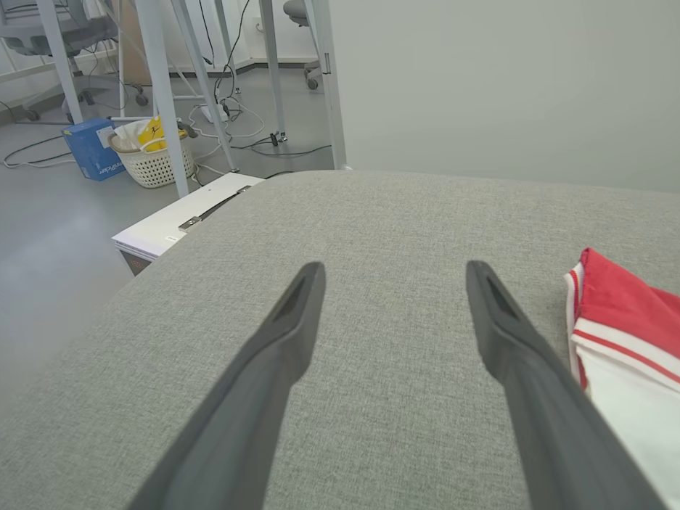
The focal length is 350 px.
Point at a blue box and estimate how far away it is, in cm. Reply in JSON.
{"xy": [89, 135], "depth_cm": 131.9}
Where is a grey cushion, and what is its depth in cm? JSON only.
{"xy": [396, 452], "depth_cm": 17.8}
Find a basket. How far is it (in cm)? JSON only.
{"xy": [147, 165], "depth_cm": 127.7}
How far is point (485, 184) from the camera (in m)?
0.407
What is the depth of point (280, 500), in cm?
16.6
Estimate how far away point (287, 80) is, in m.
2.646
